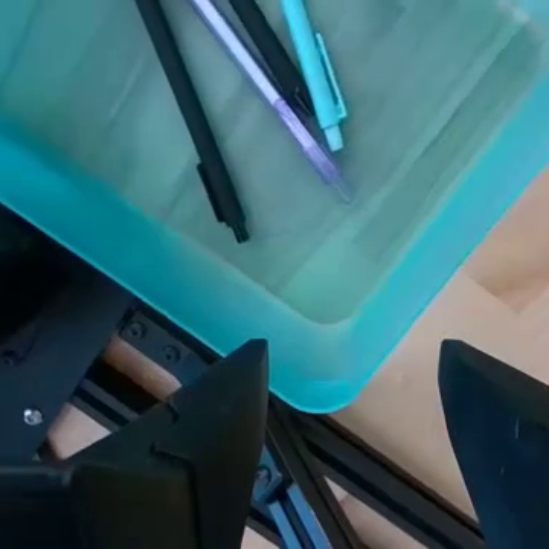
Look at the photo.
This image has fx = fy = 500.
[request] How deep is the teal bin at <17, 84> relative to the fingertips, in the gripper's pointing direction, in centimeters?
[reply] Approx. 16.1 cm.
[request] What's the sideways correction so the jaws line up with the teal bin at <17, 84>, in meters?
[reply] Best guess: 0.158 m to the left.
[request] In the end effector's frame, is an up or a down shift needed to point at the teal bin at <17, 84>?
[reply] You'd move up.
